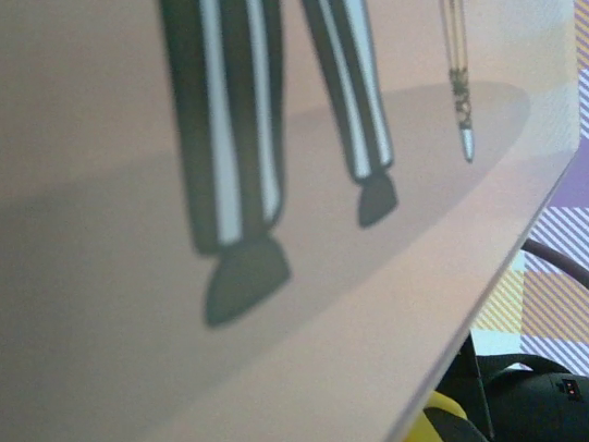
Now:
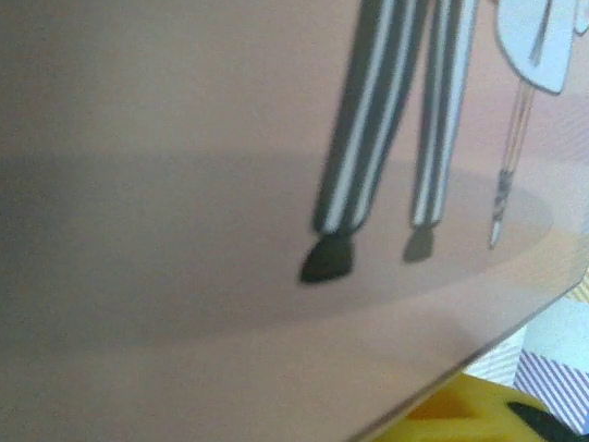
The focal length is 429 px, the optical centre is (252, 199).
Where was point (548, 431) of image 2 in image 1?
on the gripper
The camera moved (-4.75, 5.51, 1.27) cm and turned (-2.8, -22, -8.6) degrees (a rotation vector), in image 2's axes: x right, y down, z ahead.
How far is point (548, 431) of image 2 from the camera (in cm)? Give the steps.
In image 1: it moves with the camera, so can't triangulate
Estimated depth ≈ 5.6 cm
